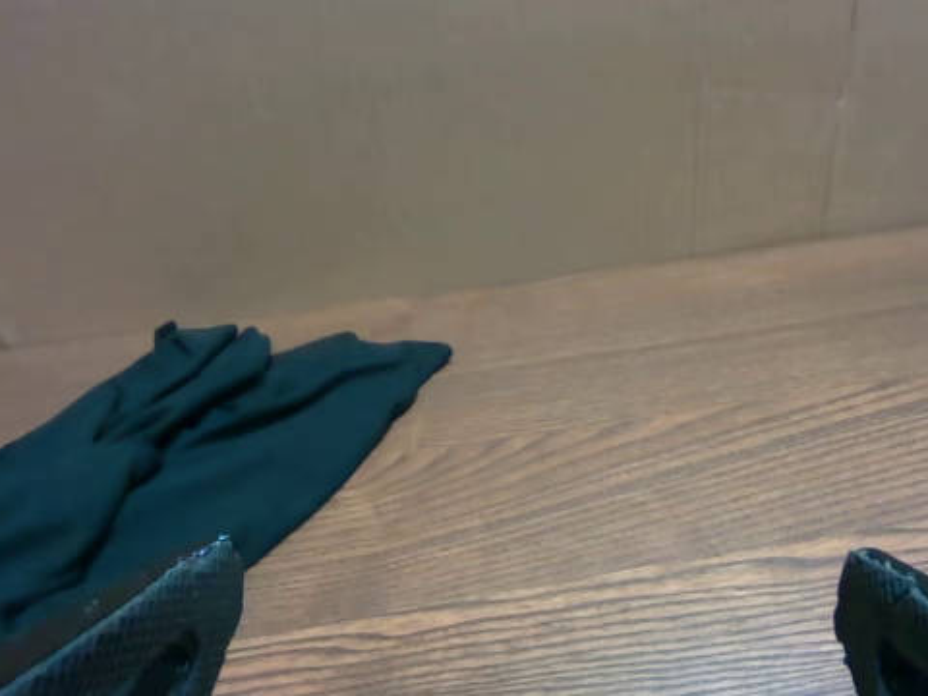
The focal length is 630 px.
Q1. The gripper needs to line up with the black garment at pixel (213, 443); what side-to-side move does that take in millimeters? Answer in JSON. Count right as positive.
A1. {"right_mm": -212}

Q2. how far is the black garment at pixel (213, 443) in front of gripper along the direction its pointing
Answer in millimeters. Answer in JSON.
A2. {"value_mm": 264}

